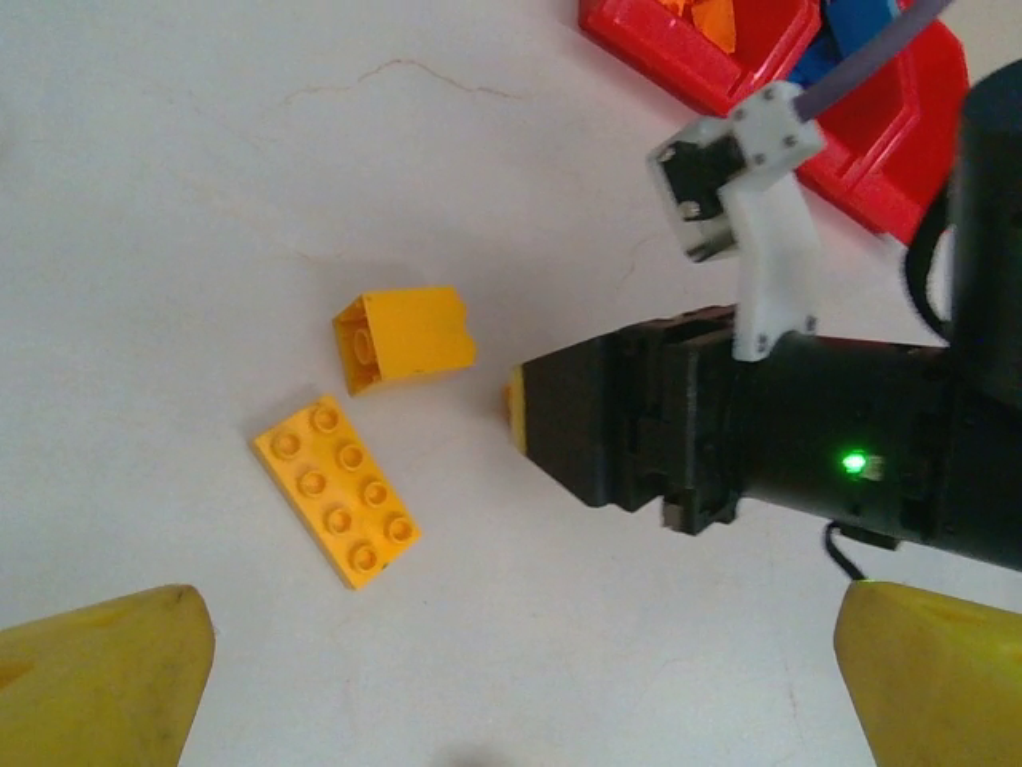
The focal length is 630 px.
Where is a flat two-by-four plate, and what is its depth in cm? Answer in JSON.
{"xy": [337, 494], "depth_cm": 22.0}
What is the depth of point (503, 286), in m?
0.293
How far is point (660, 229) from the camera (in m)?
0.369
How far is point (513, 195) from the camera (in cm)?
30.9
